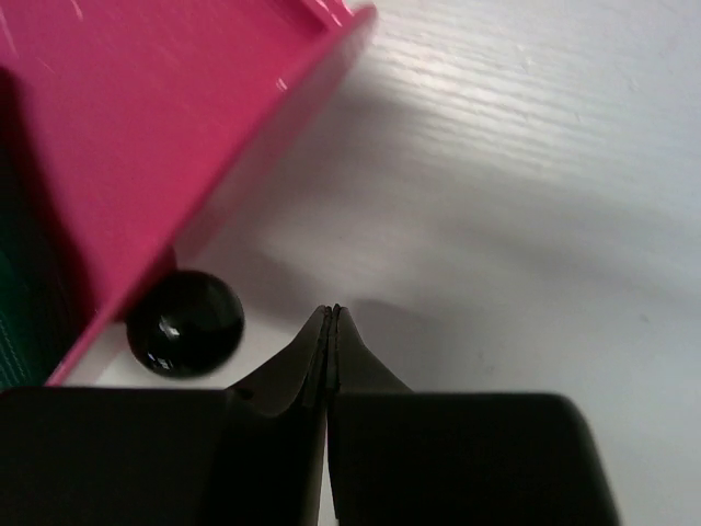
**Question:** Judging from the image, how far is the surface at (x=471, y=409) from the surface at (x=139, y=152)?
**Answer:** Best guess: 17.4 centimeters.

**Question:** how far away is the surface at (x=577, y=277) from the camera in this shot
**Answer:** It's roughly 15.3 centimeters from the lens.

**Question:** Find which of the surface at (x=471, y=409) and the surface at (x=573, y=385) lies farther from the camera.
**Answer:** The surface at (x=573, y=385) is more distant.

